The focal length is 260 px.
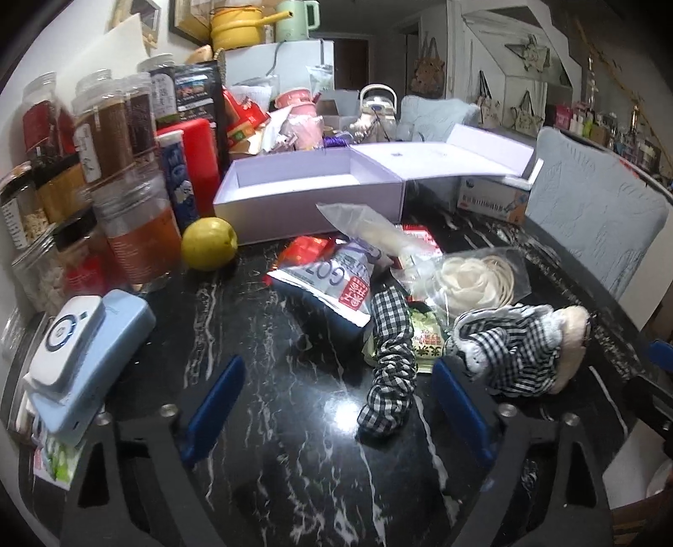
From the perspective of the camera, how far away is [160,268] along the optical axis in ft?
0.726

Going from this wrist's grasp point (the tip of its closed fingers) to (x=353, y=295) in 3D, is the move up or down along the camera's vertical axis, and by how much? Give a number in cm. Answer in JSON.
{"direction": "up", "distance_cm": 2.8}

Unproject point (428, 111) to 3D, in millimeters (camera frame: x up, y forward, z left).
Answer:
(628, 739, -338)

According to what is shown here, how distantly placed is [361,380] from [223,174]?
17.60 inches

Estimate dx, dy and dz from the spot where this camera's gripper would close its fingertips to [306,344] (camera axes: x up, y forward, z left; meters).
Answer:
(-0.009, 0.053, 0.021)

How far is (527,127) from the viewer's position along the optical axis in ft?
5.251

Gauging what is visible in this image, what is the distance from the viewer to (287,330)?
0.634 feet

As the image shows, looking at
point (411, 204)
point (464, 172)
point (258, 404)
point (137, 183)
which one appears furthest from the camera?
point (411, 204)

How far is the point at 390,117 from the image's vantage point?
1.773 ft

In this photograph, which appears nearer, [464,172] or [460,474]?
[460,474]

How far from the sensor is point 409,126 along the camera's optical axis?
45.3cm

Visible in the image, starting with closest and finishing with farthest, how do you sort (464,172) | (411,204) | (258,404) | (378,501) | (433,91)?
(378,501) → (258,404) → (464,172) → (411,204) → (433,91)

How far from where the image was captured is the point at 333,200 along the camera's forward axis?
28.0 centimetres

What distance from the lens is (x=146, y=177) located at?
19.1 cm

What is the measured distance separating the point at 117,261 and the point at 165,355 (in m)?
0.125

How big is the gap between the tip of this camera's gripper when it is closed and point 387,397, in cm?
3.7

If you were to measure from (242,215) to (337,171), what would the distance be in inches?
10.51

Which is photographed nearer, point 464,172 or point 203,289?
point 203,289

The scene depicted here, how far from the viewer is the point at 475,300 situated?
0.584 ft

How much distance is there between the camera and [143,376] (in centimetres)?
15.2

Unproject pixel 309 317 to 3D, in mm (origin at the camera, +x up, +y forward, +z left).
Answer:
(-26, 205, 21)

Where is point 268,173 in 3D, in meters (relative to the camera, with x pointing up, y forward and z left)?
(0.206, 0.437, 0.124)

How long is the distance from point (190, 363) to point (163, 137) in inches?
9.99

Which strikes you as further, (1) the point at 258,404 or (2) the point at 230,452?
(1) the point at 258,404

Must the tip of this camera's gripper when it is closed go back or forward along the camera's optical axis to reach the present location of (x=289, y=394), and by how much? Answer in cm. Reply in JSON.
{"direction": "forward", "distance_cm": 2.3}

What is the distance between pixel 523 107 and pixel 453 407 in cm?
284.4

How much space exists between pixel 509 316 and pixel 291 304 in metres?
0.163
